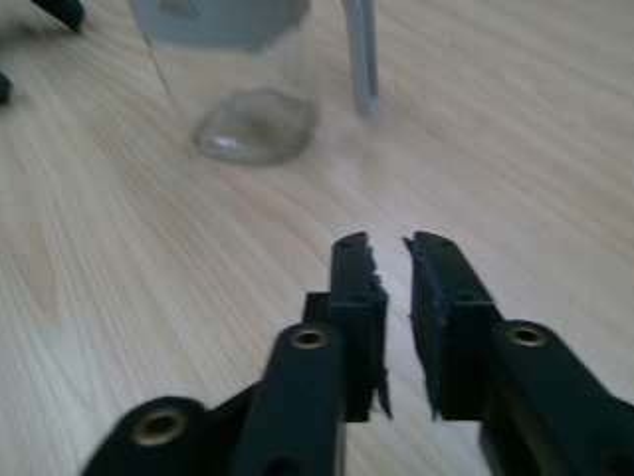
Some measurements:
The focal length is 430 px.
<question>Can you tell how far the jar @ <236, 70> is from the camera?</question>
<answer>The jar @ <236, 70> appears at a camera distance of 20.8 cm.</answer>
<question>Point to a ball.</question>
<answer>I can't answer that: there isn't a ball in the photo.</answer>
